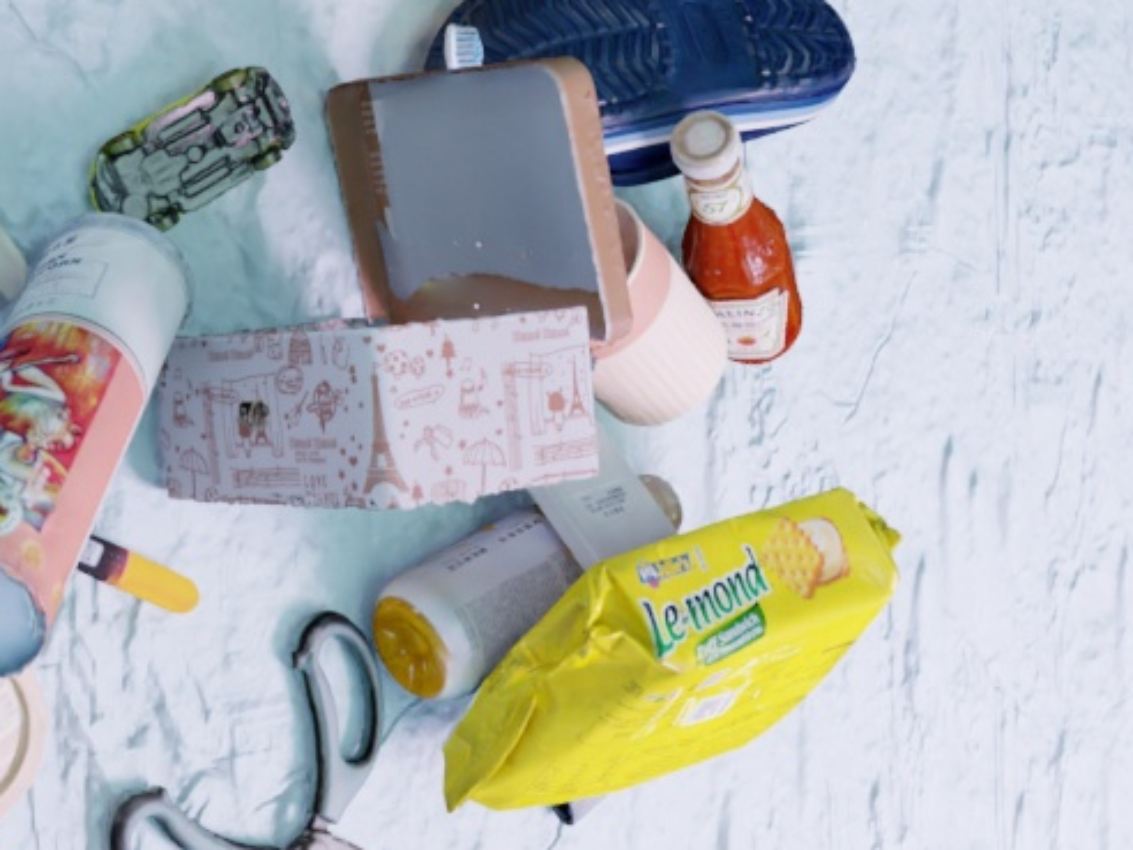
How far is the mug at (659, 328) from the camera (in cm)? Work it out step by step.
Edge pixels: (655, 234), (624, 422)
Real size ~ 10.1 cm
Size in pixels = sqrt((655 - 624)**2 + (422 - 234)**2) = 191 px
Focal length ~ 2110 px
Depth = focal length * real size / size in pixels = 2110 * 10.1 / 191 = 111.6 cm
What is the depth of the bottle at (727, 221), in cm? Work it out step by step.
Edge pixels: (674, 127), (785, 352)
Real size ~ 13.3 cm
Size in pixels = sqrt((785 - 674)**2 + (352 - 127)**2) = 251 px
Depth = focal length * real size / size in pixels = 2110 * 13.3 / 251 = 111.8 cm
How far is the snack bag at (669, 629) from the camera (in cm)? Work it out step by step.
Edge pixels: (445, 742), (896, 573)
Real size ~ 24.3 cm
Size in pixels = sqrt((896 - 445)**2 + (742 - 573)**2) = 482 px
Depth = focal length * real size / size in pixels = 2110 * 24.3 / 482 = 106.4 cm
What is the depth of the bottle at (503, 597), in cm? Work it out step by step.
Edge pixels: (397, 687), (661, 477)
Real size ~ 17.3 cm
Size in pixels = sqrt((661 - 397)**2 + (687 - 477)**2) = 337 px
Depth = focal length * real size / size in pixels = 2110 * 17.3 / 337 = 108.3 cm
